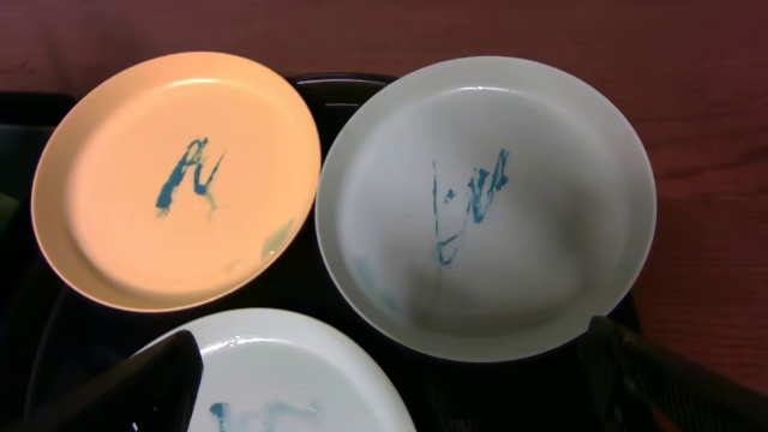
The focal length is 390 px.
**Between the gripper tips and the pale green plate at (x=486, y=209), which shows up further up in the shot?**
the pale green plate at (x=486, y=209)

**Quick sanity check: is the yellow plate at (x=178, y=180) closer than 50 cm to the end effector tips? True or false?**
true

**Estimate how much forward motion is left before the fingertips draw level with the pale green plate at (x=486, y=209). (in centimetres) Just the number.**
13.4

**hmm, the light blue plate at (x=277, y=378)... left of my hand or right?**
left

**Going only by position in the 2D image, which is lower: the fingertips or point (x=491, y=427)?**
point (x=491, y=427)

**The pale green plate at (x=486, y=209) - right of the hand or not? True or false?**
true

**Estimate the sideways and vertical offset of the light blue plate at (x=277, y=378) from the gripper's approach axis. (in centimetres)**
left: 5.5; down: 9.3

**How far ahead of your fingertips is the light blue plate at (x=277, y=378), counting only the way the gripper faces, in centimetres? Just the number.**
7.8

